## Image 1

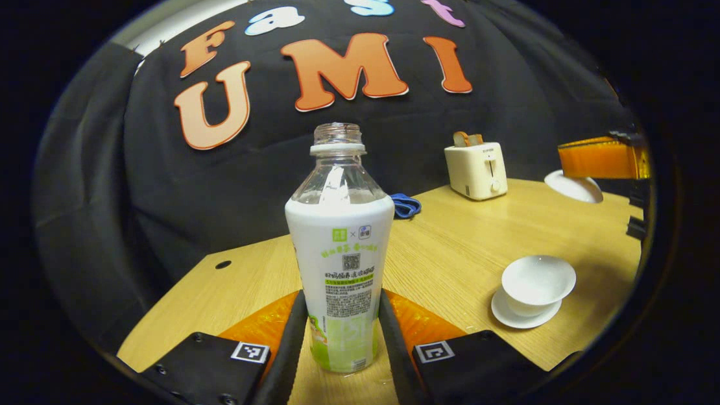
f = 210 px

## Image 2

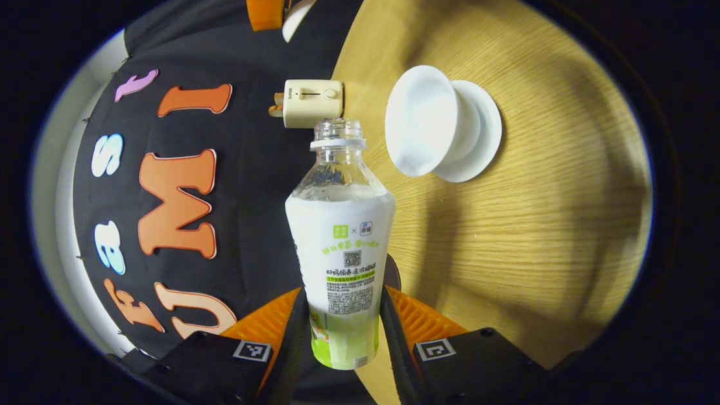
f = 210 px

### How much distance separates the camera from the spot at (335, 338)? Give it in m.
0.106

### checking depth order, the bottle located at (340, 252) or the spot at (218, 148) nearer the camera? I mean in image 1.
bottle located at (340, 252)

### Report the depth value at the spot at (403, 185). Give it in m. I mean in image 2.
0.225

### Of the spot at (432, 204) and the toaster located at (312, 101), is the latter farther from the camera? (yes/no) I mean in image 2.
Yes.

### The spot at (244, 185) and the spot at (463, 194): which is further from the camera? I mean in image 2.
spot at (244, 185)

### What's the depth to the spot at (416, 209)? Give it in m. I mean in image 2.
0.200

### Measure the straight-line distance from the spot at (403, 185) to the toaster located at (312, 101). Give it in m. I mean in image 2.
0.365

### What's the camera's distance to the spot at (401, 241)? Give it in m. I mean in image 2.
0.229

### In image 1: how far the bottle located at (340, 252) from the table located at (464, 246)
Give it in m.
0.283

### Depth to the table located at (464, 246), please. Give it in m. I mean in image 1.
0.301

